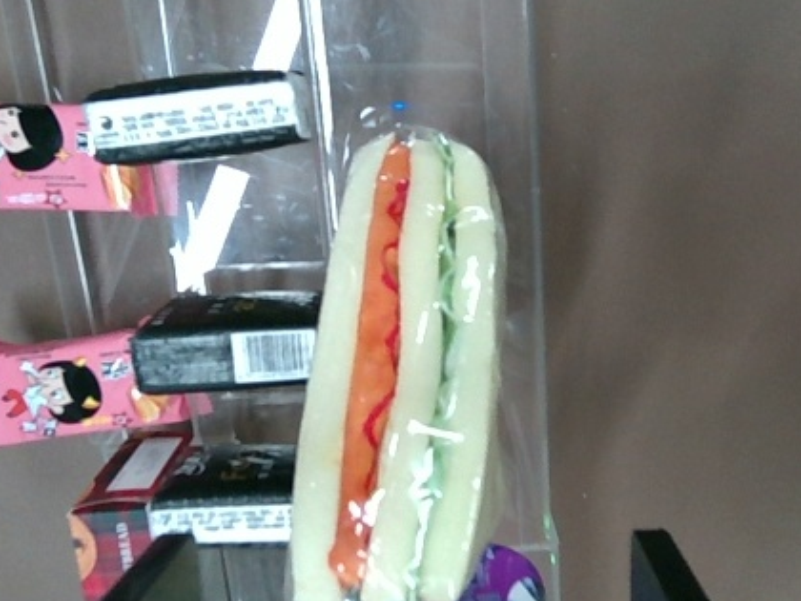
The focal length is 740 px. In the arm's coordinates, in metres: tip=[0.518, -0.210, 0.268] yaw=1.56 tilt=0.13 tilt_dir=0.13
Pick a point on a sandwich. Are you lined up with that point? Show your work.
Sandwich: at (397, 485)
Going straight down, the gripper lands at: (429, 445)
Offset right in the picture ≈ -0.009 m
Offset up in the picture ≈ -0.008 m
Picture right, in the arm's axes = (cos(yaw), sin(yaw)) = (cos(1.56), sin(1.56)) = (0.011, 1.000)
Picture up, in the arm's axes = (-sin(yaw), cos(yaw)) = (-1.000, 0.011)
Move = offset right · picture right + offset up · picture up = -0.009 · (0.011, 1.000) + (-0.008) · (-1.000, 0.011) = (0.008, -0.009) m
New position = tip + move = (0.518, -0.210) + (0.008, -0.009) = (0.526, -0.219) m
Length of the move = √(0.008² + (-0.009)²) = 0.012 m
Lined up (within 0.02 m)? 0.012 < 0.02, so yes
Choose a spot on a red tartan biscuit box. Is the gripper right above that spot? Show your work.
Red tartan biscuit box: at (109, 527)
Going straight down, the gripper lands at: (429, 445)
Offset right in the picture ≈ -0.153 m
Offset up in the picture ≈ -0.097 m
Picture right, in the arm's axes = (cos(yaw), sin(yaw)) = (cos(1.56), sin(1.56)) = (0.011, 1.000)
Picture up, in the arm's axes = (-sin(yaw), cos(yaw)) = (-1.000, 0.011)
Move = offset right · picture right + offset up · picture up = -0.153 · (0.011, 1.000) + (-0.097) · (-1.000, 0.011) = (0.095, -0.154) m
New position = tip + move = (0.518, -0.210) + (0.095, -0.154) = (0.613, -0.364) m
Length of the move = √(0.095² + (-0.154)²) = 0.181 m
Lined up (within 0.02 m)? 0.181 ≥ 0.02, so no
